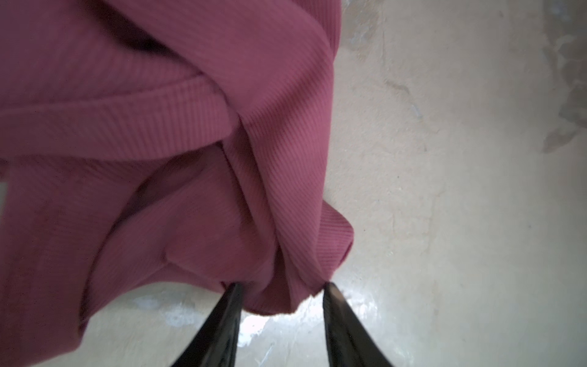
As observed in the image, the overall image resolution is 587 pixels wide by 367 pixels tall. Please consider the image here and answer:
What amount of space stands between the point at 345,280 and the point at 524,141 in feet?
0.521

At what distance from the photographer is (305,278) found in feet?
0.271

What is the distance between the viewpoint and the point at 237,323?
91 mm

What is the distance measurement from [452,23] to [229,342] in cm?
21.2

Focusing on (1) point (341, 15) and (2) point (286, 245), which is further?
(1) point (341, 15)

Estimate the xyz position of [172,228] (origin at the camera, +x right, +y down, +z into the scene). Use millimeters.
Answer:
(-45, 20, 86)

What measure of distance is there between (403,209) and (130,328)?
0.550 feet

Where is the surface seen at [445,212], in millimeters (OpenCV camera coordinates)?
(109, 22, 137)

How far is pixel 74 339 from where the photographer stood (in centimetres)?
8.0

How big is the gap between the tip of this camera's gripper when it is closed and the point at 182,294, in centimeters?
5.6

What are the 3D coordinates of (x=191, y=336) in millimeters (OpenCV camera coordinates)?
(-49, 81, 112)

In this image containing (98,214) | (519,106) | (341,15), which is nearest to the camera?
(98,214)

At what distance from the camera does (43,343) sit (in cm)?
7.5

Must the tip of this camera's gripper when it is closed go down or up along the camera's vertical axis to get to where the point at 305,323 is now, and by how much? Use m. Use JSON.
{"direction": "down", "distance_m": 0.030}

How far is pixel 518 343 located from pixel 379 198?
14.7cm

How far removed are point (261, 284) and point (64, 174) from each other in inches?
3.11

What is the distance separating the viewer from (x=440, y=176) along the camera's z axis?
0.446ft

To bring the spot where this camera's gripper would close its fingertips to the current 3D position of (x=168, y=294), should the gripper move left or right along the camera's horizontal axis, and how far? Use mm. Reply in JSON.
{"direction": "left", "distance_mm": 60}

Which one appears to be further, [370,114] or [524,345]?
[524,345]

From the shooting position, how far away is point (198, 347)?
6.1 centimetres

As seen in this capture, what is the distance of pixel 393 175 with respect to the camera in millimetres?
130

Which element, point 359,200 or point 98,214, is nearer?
point 98,214

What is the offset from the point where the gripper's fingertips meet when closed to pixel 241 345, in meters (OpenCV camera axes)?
(-0.023, 0.038, 0.022)

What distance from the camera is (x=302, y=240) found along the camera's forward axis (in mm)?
80

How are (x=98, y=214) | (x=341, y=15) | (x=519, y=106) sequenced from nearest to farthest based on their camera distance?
(x=98, y=214) < (x=341, y=15) < (x=519, y=106)

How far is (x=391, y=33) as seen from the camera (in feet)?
0.424

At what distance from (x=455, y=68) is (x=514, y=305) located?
0.526 feet
